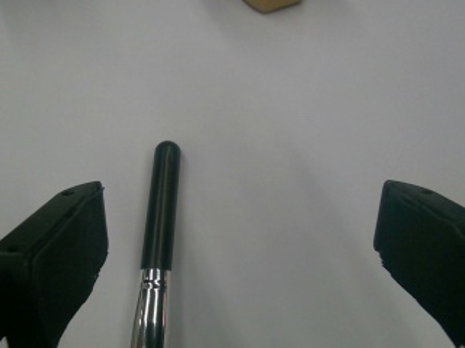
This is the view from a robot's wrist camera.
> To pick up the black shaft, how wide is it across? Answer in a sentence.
The true width of the black shaft is 1.5 cm.
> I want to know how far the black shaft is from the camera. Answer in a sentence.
The distance between the lens and the black shaft is 18.4 cm.
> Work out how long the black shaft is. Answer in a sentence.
The maximum extent of the black shaft is roughly 7.4 cm.
